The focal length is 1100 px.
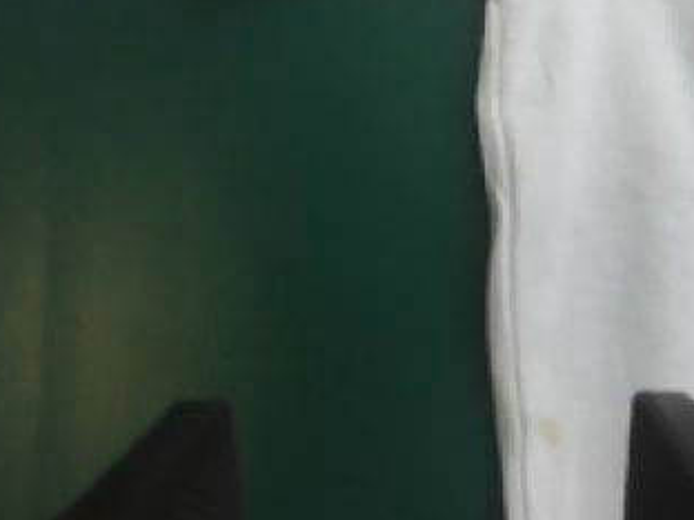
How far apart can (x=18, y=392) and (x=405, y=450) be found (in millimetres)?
80

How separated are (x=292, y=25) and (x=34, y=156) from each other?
5.9 cm

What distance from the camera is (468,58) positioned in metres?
0.215

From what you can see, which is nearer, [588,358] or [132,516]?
[132,516]

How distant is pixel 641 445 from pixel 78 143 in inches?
5.90

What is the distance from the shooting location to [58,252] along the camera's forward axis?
22.9 cm

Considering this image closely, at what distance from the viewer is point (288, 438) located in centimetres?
22.6

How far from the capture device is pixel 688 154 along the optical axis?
21.1 cm

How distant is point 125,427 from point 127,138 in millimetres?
59

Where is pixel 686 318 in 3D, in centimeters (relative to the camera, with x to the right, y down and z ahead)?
(6.7, 1.2, 21.4)

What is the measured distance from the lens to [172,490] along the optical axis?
0.320 feet

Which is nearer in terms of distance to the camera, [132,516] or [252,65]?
[132,516]

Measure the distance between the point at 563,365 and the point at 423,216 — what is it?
0.041 metres

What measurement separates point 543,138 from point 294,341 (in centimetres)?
6.4

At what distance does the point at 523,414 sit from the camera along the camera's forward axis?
219 mm

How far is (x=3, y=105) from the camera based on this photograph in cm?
22.7

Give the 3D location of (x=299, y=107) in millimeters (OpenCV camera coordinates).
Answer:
(-10, -31, 219)

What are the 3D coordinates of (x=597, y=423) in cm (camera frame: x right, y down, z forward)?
(5.0, 3.2, 21.8)

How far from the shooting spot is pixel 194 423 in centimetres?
11.1

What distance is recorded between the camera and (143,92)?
22.3 cm
